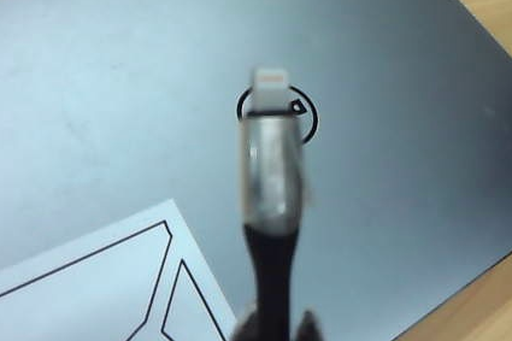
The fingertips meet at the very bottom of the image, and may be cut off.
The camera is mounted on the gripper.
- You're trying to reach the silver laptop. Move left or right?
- left
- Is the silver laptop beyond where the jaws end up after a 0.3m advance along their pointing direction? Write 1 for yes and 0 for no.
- 0
